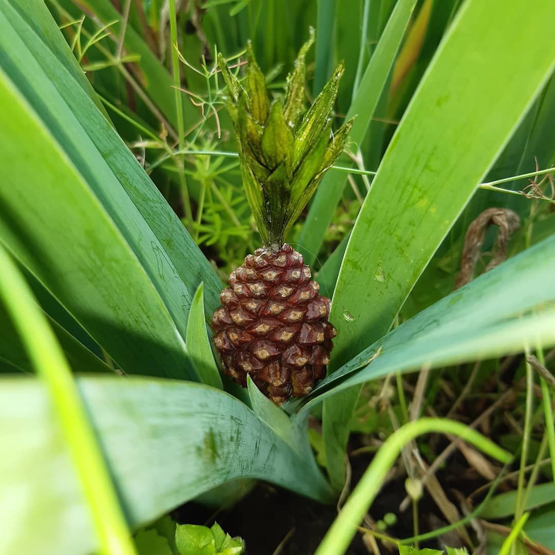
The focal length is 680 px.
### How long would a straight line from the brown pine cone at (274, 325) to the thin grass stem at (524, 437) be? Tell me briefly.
Around 13.1 cm.

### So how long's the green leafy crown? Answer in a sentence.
It measures roughly 6.7 cm.

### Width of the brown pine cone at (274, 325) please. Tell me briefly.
The brown pine cone at (274, 325): about 4.2 cm.

